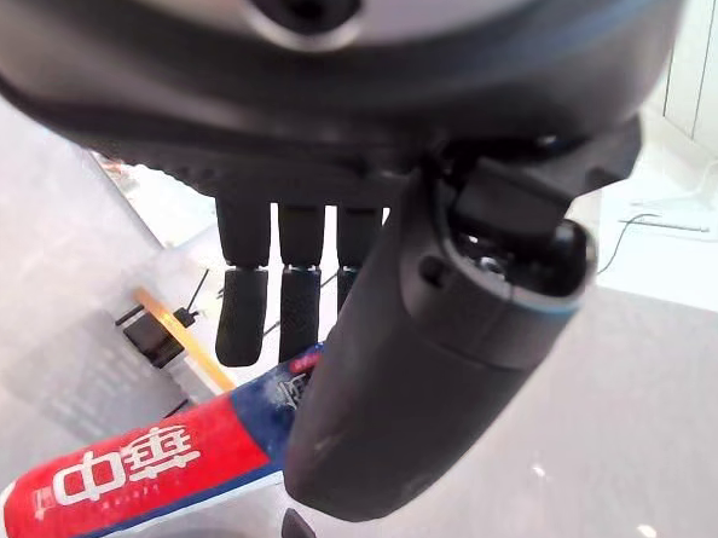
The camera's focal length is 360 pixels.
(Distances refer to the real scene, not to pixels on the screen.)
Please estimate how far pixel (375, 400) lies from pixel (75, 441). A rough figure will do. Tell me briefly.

About 0.54 m apart.

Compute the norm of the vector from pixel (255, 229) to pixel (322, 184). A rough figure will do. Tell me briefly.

approx 0.07 m

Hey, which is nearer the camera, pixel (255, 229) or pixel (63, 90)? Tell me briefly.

Closer: pixel (63, 90)

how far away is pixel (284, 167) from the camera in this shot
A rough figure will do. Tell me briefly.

Depth: 0.07 m.

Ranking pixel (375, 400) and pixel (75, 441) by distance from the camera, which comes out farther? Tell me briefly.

Pixel (75, 441) is farther.

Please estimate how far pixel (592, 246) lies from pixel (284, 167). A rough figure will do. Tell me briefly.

Approximately 0.05 m.

